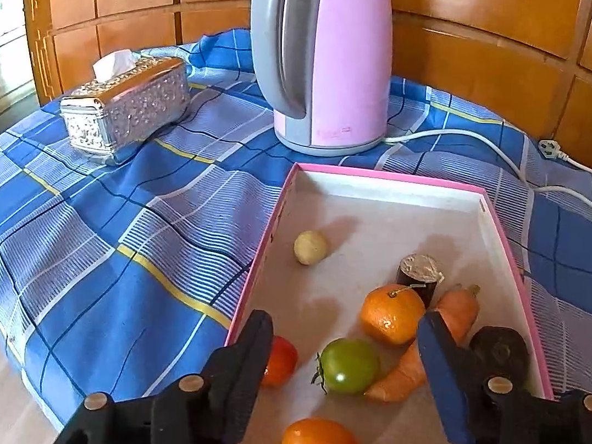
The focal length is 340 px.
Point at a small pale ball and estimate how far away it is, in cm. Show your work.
Pixel: (311, 247)
Opposite edges: (293, 254), (328, 240)
Apparent size = √((328 - 293)² + (254 - 240)²) = 38 px
Actual size ≈ 2.8 cm
Depth = focal length × actual size / apparent size = 340 × 2.8 / 38 = 25.1 cm
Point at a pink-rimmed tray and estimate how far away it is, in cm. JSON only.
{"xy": [385, 176], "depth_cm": 31.3}
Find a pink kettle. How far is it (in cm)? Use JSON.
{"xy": [330, 49], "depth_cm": 30.2}
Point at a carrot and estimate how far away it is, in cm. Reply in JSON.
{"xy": [459, 307], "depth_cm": 20.5}
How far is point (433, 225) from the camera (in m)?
0.30
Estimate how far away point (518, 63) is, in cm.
42.6
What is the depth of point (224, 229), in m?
0.28
